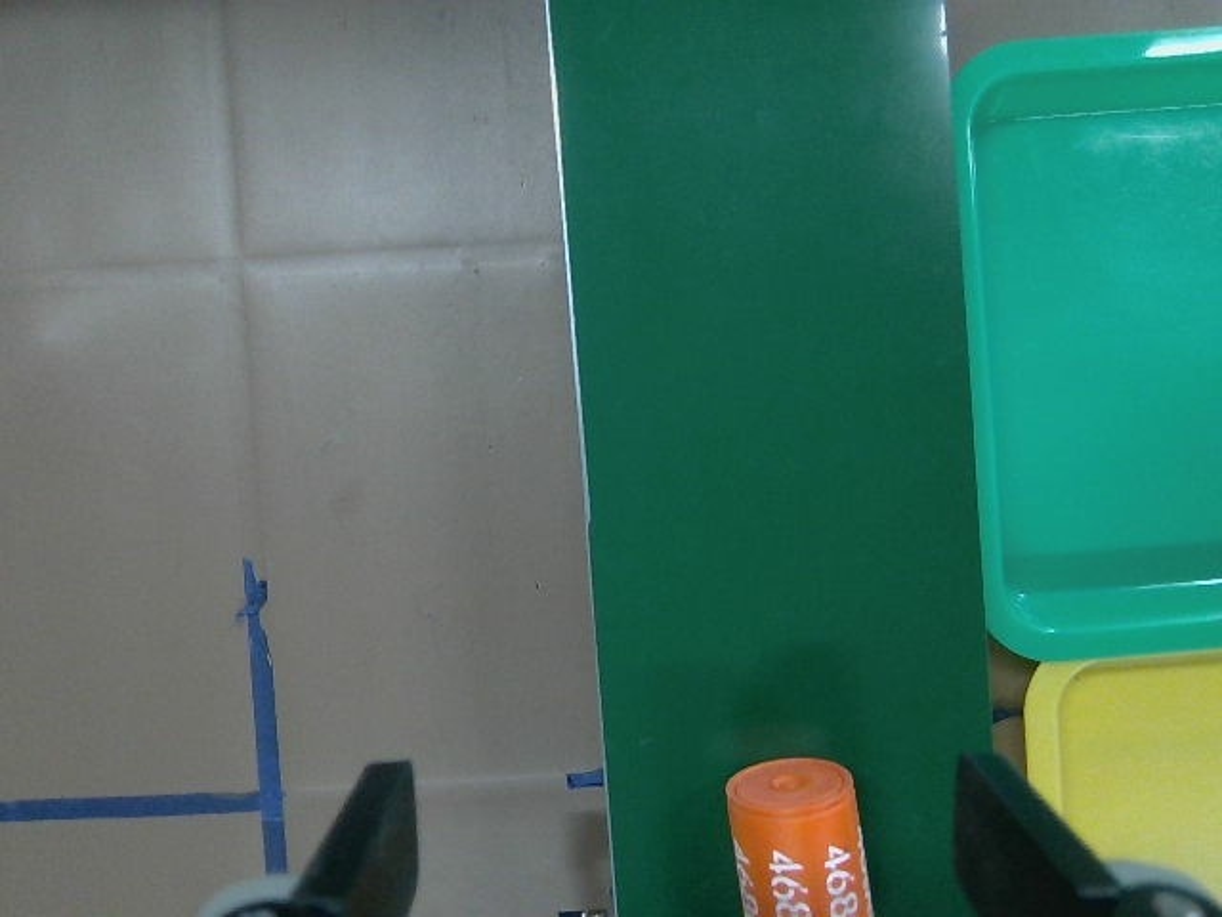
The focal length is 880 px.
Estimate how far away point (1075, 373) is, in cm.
40.0
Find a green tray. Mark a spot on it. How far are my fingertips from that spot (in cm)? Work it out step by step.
Where the fingertips would meet: at (681, 784), depth ≈ 16.0 cm
Green tray: at (1089, 138), depth ≈ 39.8 cm
Forward = object depth - fingertip depth = 39.8 - 16.0 = 23.8 cm
Right of the fingertips ≈ 20.1 cm
Down from the fingertips ≈ -20.2 cm
Distance = √(forward² + right² + down²) = √(23.8² + 20.1² + (-20.2)²) = 37.1 cm
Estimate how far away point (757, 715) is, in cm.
33.5
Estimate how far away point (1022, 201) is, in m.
0.399
